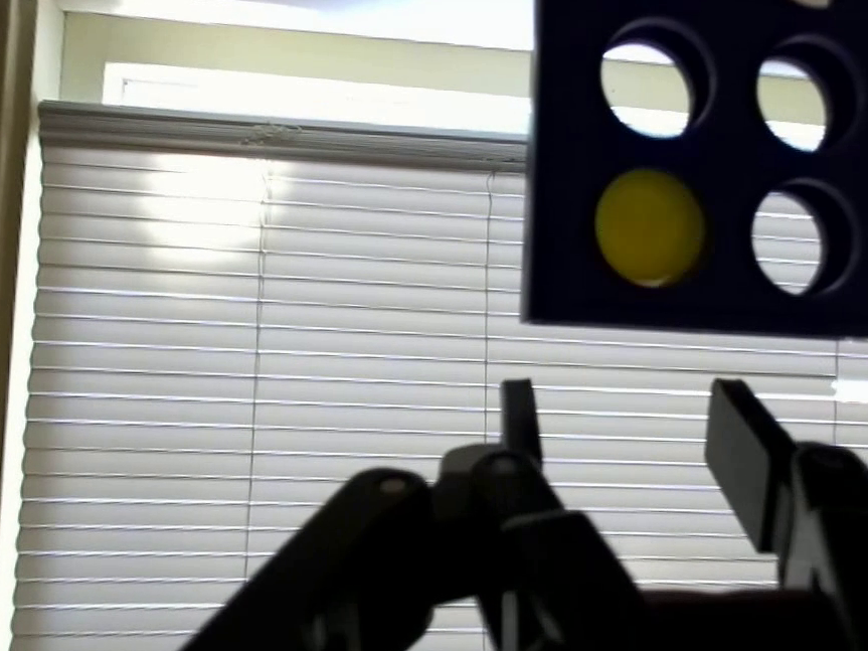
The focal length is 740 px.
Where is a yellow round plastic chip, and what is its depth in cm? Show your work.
Position in the image: (648, 208)
Endpoints: (608, 186), (690, 268)
Span in the image = sqrt((690 - 608)^2 + (268 - 186)^2) = 116 px
Actual span ≈ 2.5 cm
Distance from the camera = focal length * actual span / span in the image = 740 * 2.5 / 116 = 15.9 cm
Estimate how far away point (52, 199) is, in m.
0.595
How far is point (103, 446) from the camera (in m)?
0.595
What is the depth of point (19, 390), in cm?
58.0
